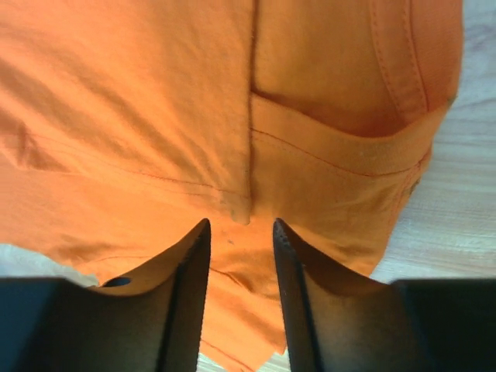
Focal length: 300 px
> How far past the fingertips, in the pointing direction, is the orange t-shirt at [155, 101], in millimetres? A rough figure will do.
34 millimetres
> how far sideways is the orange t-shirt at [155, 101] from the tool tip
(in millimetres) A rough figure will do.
39 millimetres left
